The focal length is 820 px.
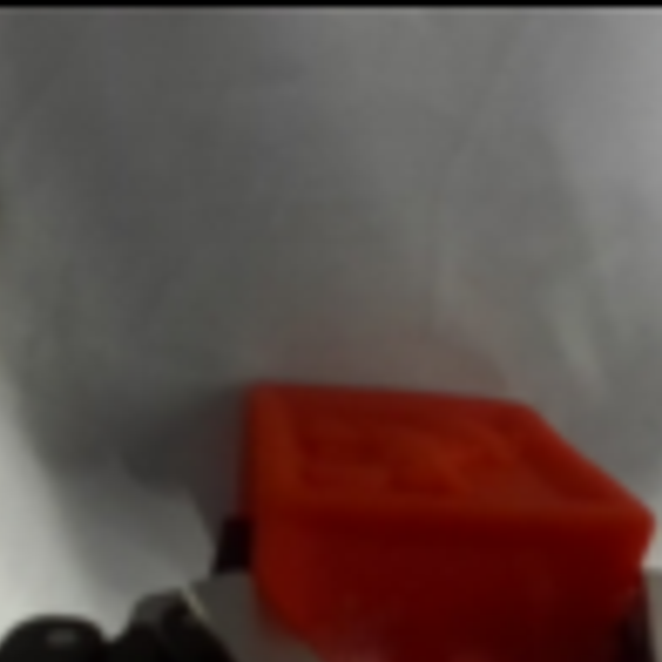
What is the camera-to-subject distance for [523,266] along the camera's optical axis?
15.4 centimetres

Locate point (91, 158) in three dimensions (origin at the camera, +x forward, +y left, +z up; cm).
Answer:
(14.1, 4.2, 3.0)

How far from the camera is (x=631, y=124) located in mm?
151

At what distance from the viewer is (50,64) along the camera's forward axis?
0.138m

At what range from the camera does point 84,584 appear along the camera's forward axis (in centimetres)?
15.7

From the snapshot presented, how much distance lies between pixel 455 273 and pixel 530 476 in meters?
0.045

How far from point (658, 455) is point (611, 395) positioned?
1.6cm

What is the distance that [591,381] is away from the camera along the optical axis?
0.160m

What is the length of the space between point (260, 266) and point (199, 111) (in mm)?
28

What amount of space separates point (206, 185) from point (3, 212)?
0.036 m

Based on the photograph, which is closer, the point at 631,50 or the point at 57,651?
the point at 57,651

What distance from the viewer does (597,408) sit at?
0.528 ft

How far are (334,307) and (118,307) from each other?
39 millimetres

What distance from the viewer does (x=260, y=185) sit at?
146 millimetres

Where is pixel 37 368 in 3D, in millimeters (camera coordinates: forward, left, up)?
(147, 55, -7)

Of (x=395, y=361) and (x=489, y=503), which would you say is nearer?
(x=489, y=503)

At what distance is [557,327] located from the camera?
15.7 centimetres

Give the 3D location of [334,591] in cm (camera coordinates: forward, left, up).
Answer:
(10.3, 0.0, -3.4)

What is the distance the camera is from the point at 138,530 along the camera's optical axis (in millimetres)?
156

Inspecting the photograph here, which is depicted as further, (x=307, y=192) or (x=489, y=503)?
(x=307, y=192)

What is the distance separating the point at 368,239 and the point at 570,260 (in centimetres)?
3.6
